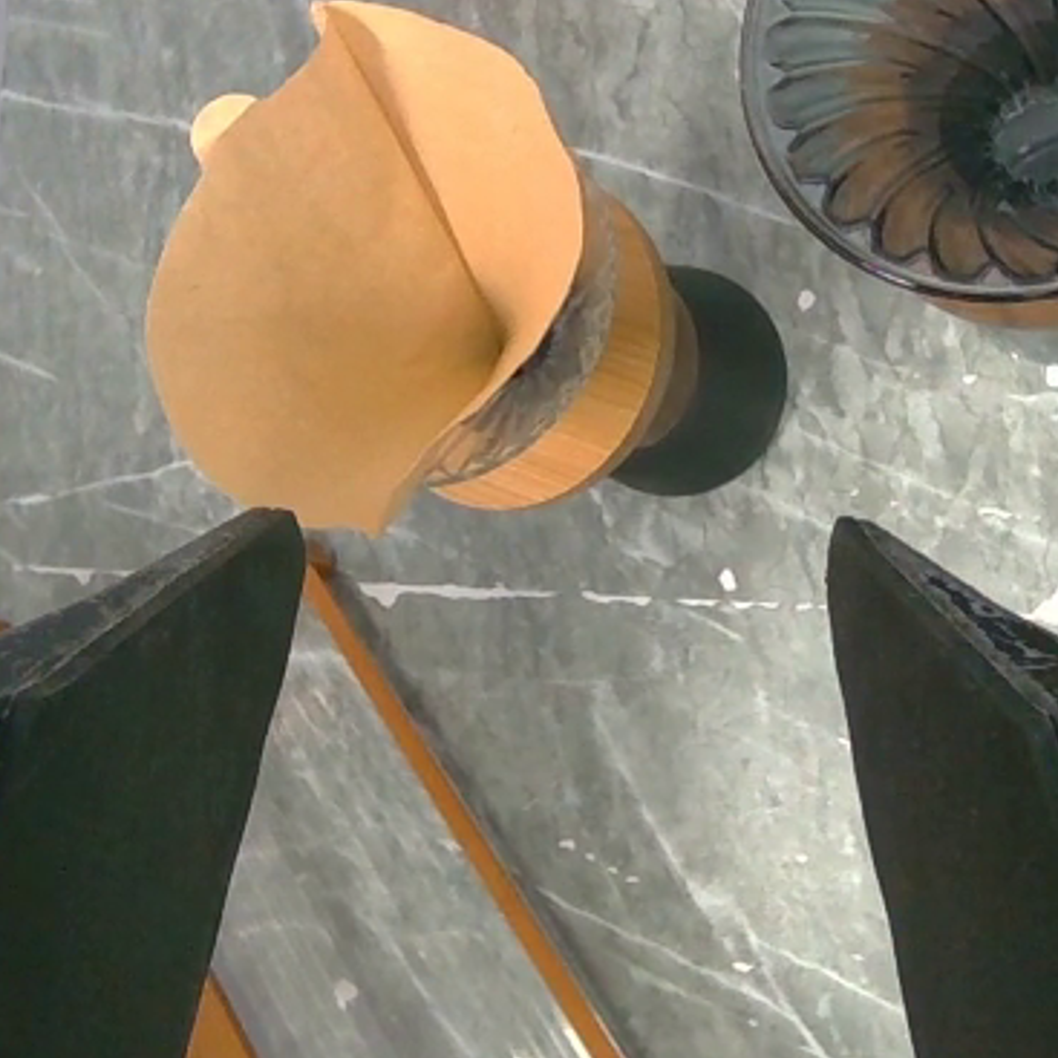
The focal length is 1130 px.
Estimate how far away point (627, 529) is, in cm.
46.0
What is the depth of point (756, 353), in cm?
42.0
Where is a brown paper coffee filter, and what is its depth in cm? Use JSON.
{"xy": [324, 330], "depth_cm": 27.7}
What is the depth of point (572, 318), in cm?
23.7
